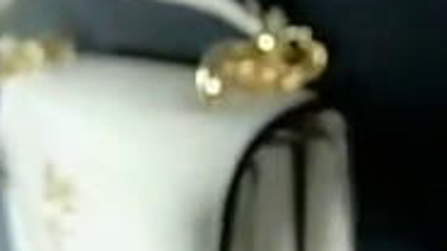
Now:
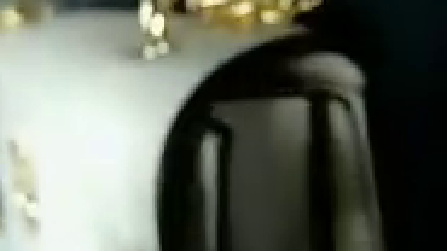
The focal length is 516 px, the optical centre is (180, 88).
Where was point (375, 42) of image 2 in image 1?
[366, 100]
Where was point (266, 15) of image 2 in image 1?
[285, 83]
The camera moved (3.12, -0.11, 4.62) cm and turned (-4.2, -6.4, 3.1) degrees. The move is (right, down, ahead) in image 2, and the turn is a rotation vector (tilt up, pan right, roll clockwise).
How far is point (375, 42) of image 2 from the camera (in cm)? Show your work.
In image 1: (366, 100)
Lens distortion: too large to triangulate
Estimated depth ≈ 9.1 cm
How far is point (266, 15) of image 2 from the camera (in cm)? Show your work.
In image 1: (285, 83)
Lens distortion: small
Corrected for the turn = (285, 83) rotated by (4.2, 6.4, -3.1) degrees = (346, 37)
Shift in x = 346 - 266 = 80 px
Pixels from centre = 346 - 180 = 166 px
Depth = (focal length * move right - pixels from centre * move ahead) / shift = (516 * 3.12 - 166 * 4.62) / 80 = (1609.92 - 766.92) / 80 = 843 / 80 = 10.5 cm
